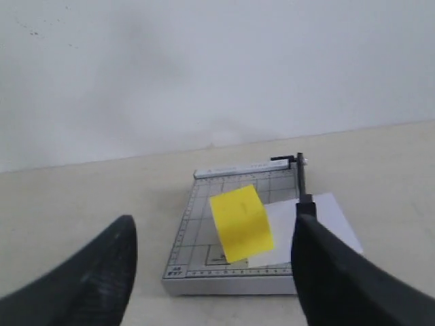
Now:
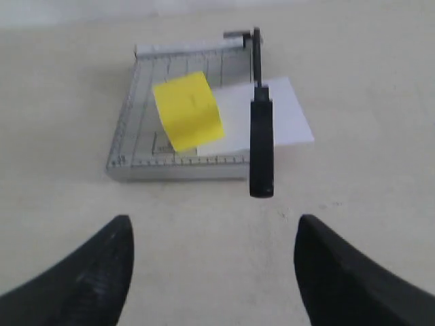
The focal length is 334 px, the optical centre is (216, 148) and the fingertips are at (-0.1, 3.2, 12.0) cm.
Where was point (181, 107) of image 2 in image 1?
[234, 214]
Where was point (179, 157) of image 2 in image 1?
[231, 268]
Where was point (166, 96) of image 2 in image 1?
[221, 204]
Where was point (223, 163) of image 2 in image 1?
[273, 274]
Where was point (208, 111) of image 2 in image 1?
[258, 218]
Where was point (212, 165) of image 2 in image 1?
[263, 275]
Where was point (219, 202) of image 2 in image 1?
[271, 320]
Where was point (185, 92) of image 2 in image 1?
[237, 201]
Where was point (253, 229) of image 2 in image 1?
out of view
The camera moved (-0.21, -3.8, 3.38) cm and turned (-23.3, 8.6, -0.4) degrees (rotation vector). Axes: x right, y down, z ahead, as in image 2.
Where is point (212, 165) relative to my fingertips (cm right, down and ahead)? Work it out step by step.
Match in image 1: (263, 275)
Lens distortion: small
Corrected for the turn = (263, 275) rotated by (23.3, -8.6, 0.4) degrees = (210, 133)
Disparity in y = 133 - 165 = -32 px
Pixels from centre = 133 - 148 = -15 px
Depth = (focal length * move down - pixels from centre * move ahead) / disparity = (334 * (-3.8) - (-15) * 3.38) / (-32) = (-1269.2 - (-50.7)) / (-32) = -1218.5 / (-32) = 38.1 cm
Right of the camera = (x - centre x) * depth / focal length = (212 - 216) * 38.1 / 334 = -0.5 cm
Down from the camera = (y - centre y) * depth / focal length = (165 - 148) * 38.1 / 334 = 1.9 cm
Offset = (right, down, depth) - fingertips = (-0.5, 1.9, 38.1) - (-0.1, 3.2, 12.0) = (-0.4, -1.3, 26.1) cm
Between the fingers? no
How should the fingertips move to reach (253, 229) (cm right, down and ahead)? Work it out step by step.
Match in image 1: out of view, so can't triangulate
Depth ≈ 36.4 cm
Right of the camera = (x - centre x) * depth / focal length = (253 - 216) * 36.4 / 334 = 4.0 cm
Down from the camera = (y - centre y) * depth / focal length = (229 - 148) * 36.4 / 334 = 8.8 cm
Offset = (right, down, depth) - fingertips = (4.0, 8.8, 36.4) - (-0.1, 3.2, 12.0) = (4.1, 5.6, 24.4) cm
Between the fingers? no
